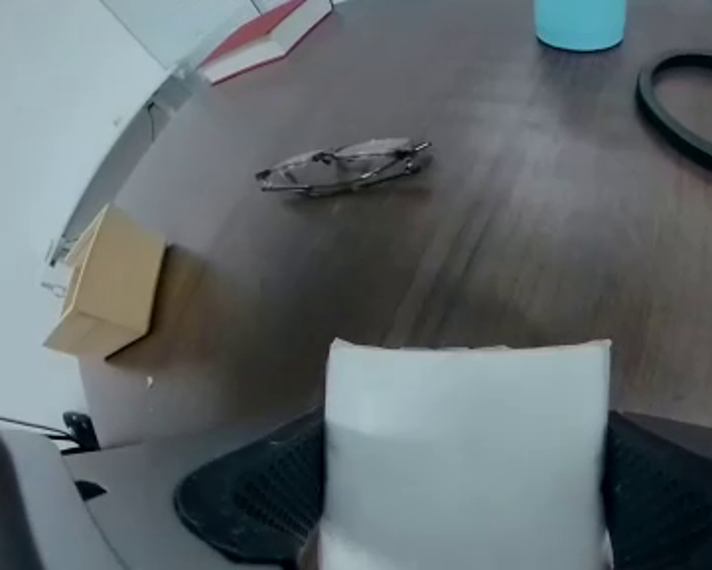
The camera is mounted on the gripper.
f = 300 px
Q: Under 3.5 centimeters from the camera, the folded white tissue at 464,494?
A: No
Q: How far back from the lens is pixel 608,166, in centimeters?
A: 12.1
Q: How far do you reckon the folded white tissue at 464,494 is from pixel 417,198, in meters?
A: 0.161
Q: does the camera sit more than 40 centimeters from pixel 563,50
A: No
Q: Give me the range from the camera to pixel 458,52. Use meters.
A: 0.227
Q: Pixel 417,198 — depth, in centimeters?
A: 18.2
